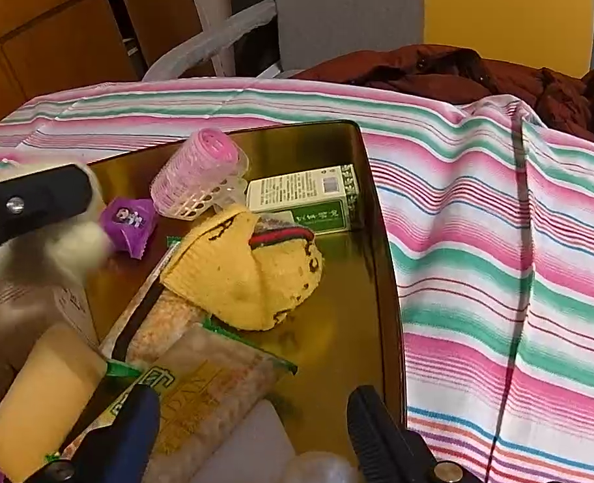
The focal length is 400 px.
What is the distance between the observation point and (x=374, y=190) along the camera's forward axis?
210mm

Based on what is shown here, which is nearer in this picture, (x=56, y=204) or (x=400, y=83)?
(x=56, y=204)

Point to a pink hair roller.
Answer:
(198, 179)

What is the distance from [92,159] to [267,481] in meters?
0.408

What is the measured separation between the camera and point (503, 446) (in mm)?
155

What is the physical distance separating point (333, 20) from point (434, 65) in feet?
1.364

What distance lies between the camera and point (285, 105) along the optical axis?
41.4 centimetres

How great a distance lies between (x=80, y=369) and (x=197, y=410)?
2.23 inches

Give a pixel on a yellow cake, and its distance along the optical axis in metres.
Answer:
[46, 405], 0.135 metres

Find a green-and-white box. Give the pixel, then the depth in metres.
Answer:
(305,194), 0.247 metres

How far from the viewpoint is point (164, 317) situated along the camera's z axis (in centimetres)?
20.8

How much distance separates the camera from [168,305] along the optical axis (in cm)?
21.4

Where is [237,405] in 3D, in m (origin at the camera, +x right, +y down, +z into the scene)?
(-0.023, 0.066, 0.151)

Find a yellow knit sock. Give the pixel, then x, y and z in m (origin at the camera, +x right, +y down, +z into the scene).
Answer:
[247, 274], at (-0.024, 0.016, 0.195)

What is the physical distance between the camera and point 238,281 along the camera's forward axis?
19.6 centimetres

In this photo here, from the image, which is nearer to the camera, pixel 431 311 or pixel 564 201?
pixel 431 311

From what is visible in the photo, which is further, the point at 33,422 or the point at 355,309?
the point at 355,309

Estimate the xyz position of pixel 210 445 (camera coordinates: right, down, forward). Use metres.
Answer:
(-0.033, 0.079, 0.140)

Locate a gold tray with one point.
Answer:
[374,298]

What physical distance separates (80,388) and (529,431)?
0.212 metres

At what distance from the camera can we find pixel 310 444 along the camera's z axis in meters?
0.172

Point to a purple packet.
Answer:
[126,221]

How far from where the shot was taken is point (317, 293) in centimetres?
23.5
